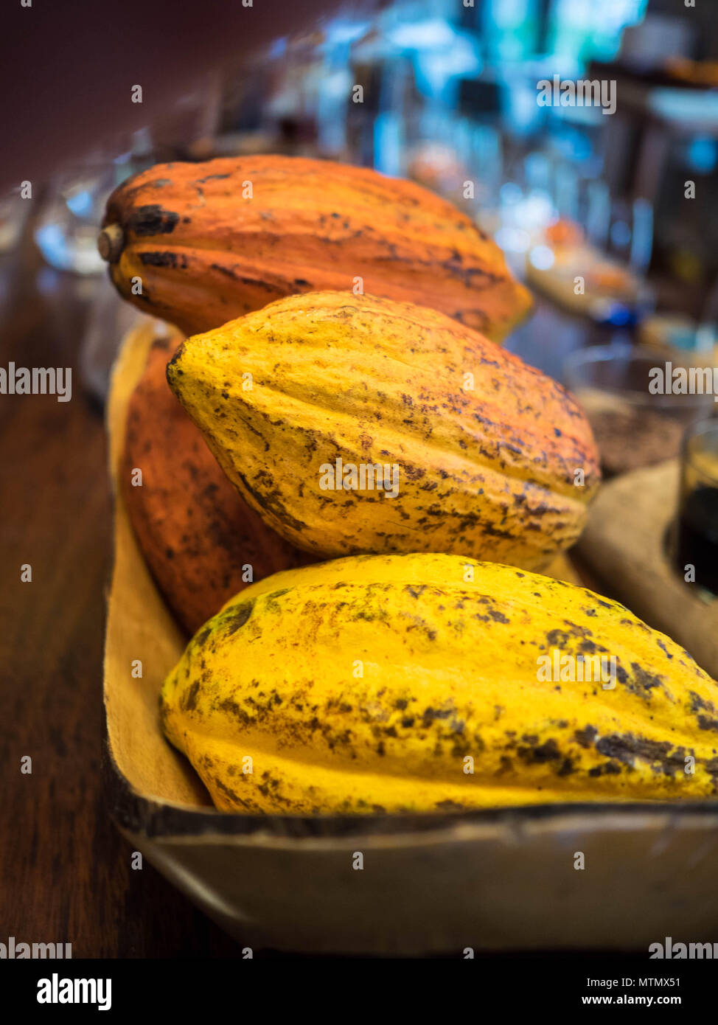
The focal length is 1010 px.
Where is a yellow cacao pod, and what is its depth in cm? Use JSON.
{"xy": [388, 431], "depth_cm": 35.6}
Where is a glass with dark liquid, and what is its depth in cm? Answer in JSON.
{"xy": [697, 506], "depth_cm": 47.4}
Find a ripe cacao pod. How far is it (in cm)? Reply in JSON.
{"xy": [298, 242], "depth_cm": 41.9}
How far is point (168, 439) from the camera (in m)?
0.444
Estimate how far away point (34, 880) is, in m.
0.381
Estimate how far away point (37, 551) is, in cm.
56.8
